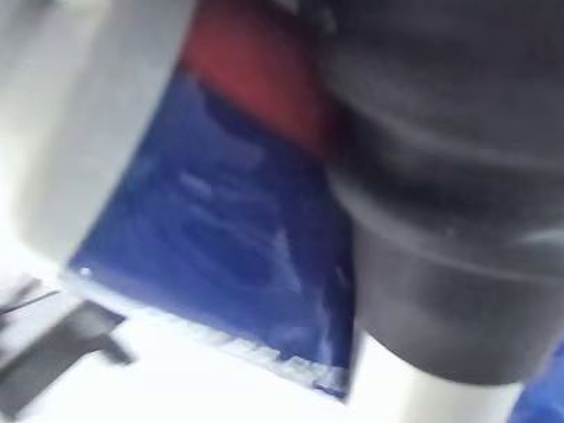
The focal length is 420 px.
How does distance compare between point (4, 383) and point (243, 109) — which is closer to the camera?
point (243, 109)

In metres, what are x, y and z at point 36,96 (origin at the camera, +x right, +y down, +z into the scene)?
(-0.031, -0.014, 0.056)

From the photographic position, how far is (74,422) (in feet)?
1.477

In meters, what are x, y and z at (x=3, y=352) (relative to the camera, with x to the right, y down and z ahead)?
(-0.237, 0.121, 0.372)

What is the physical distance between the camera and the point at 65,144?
57mm

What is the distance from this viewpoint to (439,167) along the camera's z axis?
0.051 meters

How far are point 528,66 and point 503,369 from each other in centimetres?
4.7

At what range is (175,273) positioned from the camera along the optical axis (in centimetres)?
6.5

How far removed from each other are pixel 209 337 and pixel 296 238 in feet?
0.074

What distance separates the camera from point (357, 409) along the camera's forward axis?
0.078 m

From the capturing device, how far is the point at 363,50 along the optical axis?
51 mm

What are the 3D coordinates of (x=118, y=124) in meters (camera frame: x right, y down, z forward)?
(-0.021, -0.011, 0.057)

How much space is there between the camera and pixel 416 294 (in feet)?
0.200

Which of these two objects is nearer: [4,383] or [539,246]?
[539,246]

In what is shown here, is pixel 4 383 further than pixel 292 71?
Yes

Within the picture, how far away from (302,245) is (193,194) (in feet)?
0.062

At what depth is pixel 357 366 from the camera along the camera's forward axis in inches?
2.94

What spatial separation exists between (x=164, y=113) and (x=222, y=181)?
0.48 inches

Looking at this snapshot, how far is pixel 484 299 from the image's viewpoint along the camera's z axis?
0.190 feet

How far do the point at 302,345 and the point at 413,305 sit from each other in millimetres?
22

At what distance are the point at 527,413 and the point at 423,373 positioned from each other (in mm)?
40
